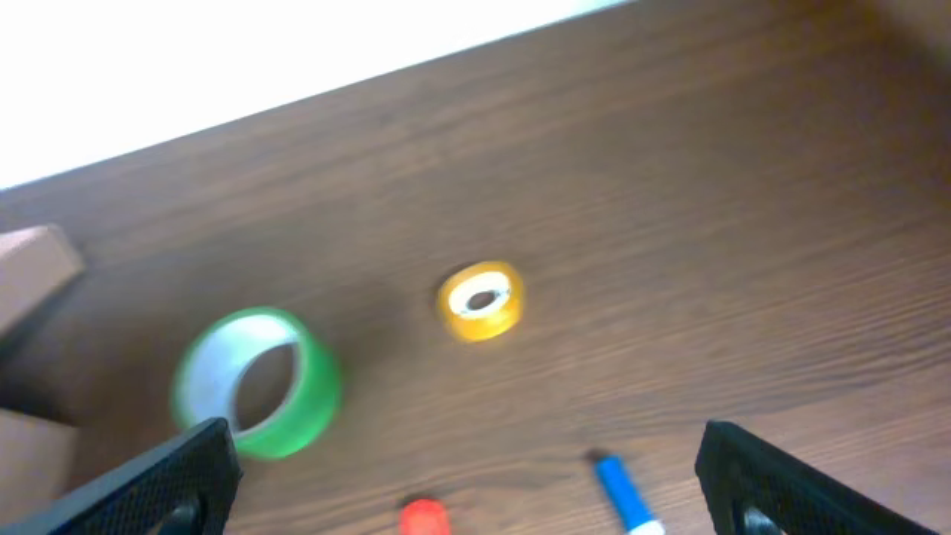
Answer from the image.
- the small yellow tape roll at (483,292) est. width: 6.2 centimetres
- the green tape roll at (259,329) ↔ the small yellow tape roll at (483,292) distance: 16.2 centimetres
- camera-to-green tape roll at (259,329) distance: 33.8 centimetres
